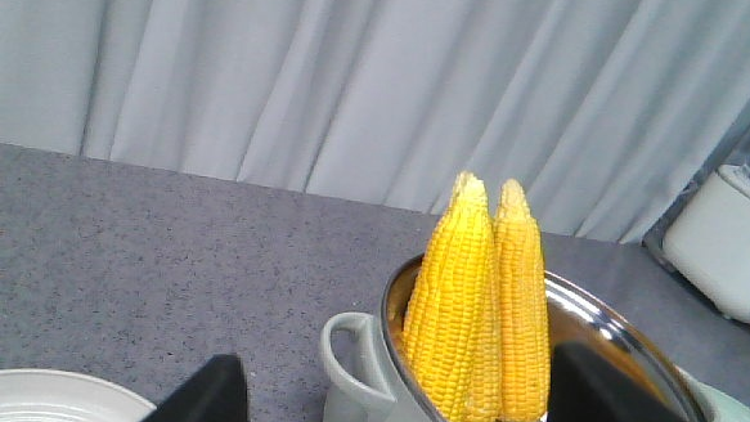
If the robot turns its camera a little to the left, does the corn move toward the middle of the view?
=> No.
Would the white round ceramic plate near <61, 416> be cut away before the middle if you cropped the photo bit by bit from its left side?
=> Yes.
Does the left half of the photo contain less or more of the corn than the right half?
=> Less.
